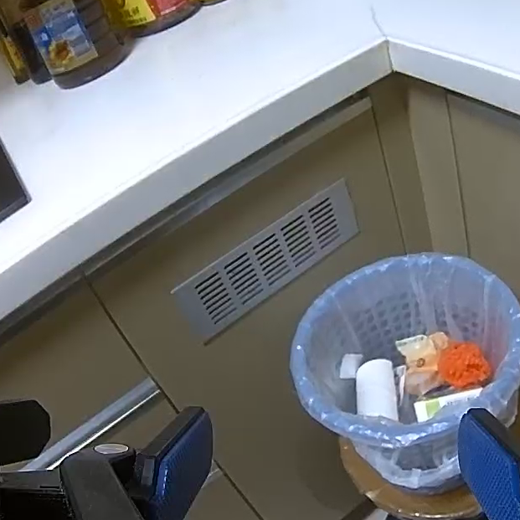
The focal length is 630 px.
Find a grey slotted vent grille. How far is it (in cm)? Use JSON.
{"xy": [264, 263], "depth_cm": 67.2}
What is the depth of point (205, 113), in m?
0.584
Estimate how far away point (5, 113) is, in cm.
78.6
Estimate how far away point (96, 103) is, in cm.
69.8
